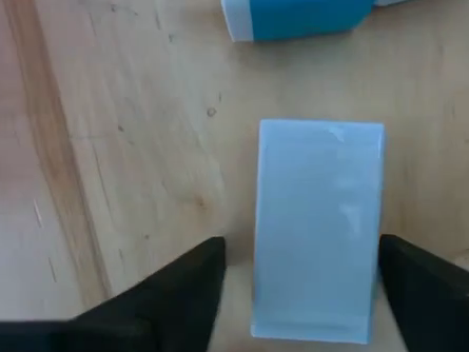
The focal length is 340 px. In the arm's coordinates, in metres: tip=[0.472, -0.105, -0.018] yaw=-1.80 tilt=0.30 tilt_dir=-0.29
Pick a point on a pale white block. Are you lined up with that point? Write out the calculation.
Pale white block: at (318, 228)
Where the gripper would land: (304, 248)
Offset right in the image ≈ 0.001 m
Offset up in the image ≈ 0.010 m
Image right, in the arm's axes = (cos(yaw), sin(yaw)) = (cos(-1.80), sin(-1.80)) = (-0.227, -0.974)
Image up, in the arm's axes = (-sin(yaw), cos(yaw)) = (0.974, -0.227)
Move = offset right × image right + offset up × image up = 0.001 × (-0.227, -0.974) + 0.010 × (0.974, -0.227) = (0.010, -0.003) m
New position = tip + move = (0.472, -0.105) + (0.010, -0.003) = (0.482, -0.108) m
Length of the move = √(0.010² + (-0.003)²) = 0.010 m
Lined up (within 0.02 m)? 0.010 < 0.02, so yes
